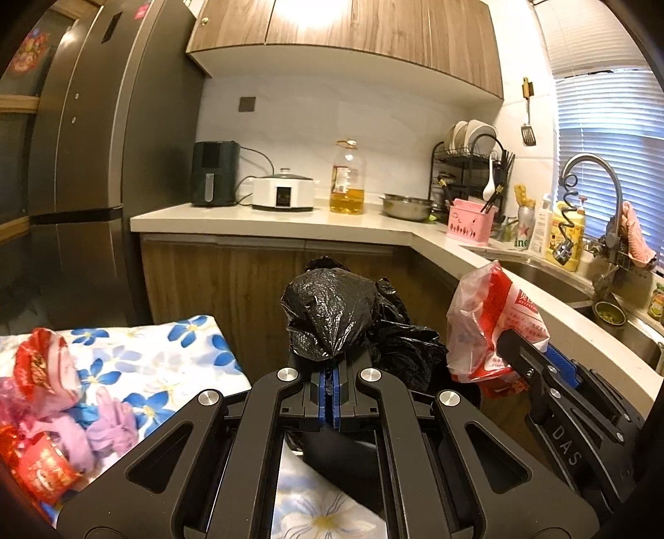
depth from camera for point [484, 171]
104.3 centimeters

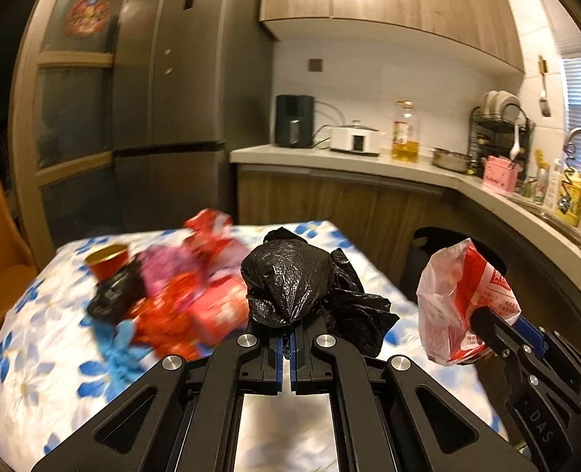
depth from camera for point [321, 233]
60.4 centimeters

